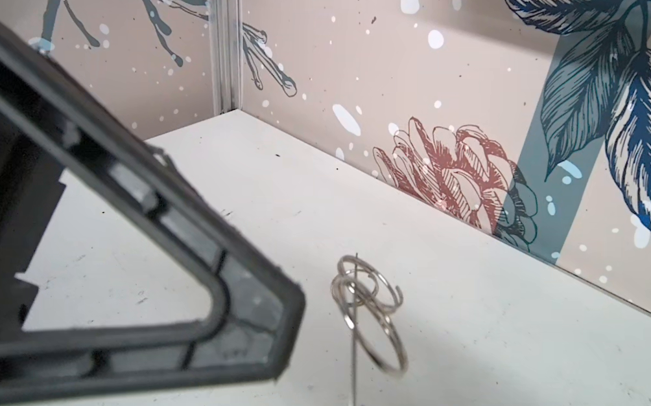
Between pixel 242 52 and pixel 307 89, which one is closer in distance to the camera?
pixel 307 89

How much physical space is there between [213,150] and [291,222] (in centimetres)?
21.0

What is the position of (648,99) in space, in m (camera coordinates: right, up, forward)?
(0.348, 0.105, 0.445)

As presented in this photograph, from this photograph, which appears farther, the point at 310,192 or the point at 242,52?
the point at 242,52

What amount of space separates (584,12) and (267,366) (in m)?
0.53

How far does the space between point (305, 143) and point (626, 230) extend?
50.8 cm

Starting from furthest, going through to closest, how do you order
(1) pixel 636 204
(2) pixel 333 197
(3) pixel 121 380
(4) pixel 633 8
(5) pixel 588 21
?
(2) pixel 333 197, (1) pixel 636 204, (5) pixel 588 21, (4) pixel 633 8, (3) pixel 121 380

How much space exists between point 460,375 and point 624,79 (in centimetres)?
34.5

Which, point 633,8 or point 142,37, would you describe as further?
point 142,37

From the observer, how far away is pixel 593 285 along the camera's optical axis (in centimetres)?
54.5

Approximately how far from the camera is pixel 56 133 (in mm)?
73

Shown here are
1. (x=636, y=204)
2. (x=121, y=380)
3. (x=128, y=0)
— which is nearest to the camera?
(x=121, y=380)

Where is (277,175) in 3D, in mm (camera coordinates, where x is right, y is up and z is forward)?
(-68, 40, 657)

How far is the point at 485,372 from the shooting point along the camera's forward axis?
409 millimetres

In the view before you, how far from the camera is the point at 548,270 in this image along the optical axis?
0.53m

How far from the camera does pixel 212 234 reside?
0.07 metres

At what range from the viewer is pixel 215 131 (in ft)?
2.46

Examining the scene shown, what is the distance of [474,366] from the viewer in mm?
411

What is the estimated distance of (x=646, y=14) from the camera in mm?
420

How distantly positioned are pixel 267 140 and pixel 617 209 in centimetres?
51.4

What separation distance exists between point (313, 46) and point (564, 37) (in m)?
0.38

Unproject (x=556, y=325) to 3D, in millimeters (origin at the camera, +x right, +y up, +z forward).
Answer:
(248, -122, 458)

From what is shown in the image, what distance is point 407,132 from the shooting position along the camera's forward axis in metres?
0.65
